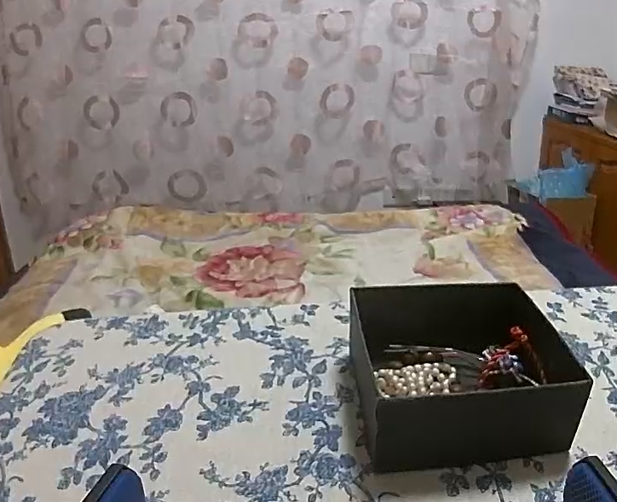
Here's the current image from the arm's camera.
Is the spot at pixel [578, 252] in excess of 3 meters from the lens? Write 1 for yes and 0 for no. 0
Does the spot at pixel [558, 445] or the spot at pixel [380, 231] sit farther from the camera? The spot at pixel [380, 231]
Which sits closer to the camera, the spot at pixel [510, 162] or the spot at pixel [443, 242], in this frame? The spot at pixel [443, 242]
am i right that the spot at pixel [275, 278] is further from camera than the spot at pixel [312, 10]
Write 1 for yes and 0 for no. 0
Tell me the distance between the spot at pixel [510, 162] and the spot at pixel [275, 278]. Roughly 1.51 meters
